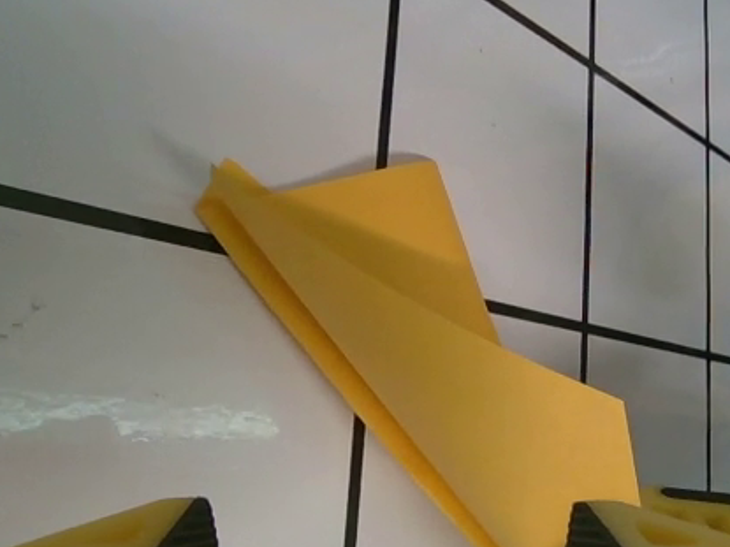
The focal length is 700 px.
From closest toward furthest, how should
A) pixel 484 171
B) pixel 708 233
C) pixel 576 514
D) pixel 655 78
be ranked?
pixel 576 514 < pixel 484 171 < pixel 655 78 < pixel 708 233

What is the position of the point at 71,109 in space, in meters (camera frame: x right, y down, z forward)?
(-0.057, -0.032, 0.136)

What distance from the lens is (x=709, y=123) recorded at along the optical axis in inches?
12.88

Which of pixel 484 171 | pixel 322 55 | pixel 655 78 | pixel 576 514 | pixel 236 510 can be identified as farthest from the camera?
pixel 655 78

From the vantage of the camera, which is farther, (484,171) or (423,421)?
(484,171)

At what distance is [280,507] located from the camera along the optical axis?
15.9 centimetres

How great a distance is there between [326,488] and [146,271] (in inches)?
2.64

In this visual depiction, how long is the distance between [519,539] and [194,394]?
79 mm

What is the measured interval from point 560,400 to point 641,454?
0.437 ft

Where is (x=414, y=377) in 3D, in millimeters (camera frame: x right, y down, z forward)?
(11, 23, 154)

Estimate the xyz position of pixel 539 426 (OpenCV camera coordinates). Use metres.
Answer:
(0.039, 0.034, 0.153)

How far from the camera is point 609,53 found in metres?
0.271

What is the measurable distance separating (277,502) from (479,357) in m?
0.056

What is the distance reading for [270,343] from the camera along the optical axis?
0.161 metres

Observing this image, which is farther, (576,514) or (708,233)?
(708,233)

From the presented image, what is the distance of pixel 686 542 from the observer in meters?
0.075

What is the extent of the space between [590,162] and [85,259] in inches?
7.34

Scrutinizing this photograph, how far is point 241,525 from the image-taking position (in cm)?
15.2

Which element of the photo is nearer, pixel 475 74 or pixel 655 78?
pixel 475 74

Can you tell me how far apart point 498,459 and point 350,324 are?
0.147 ft

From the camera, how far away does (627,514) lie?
0.270 feet

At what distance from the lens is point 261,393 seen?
15.8 centimetres

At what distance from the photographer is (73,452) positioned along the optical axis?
0.429ft
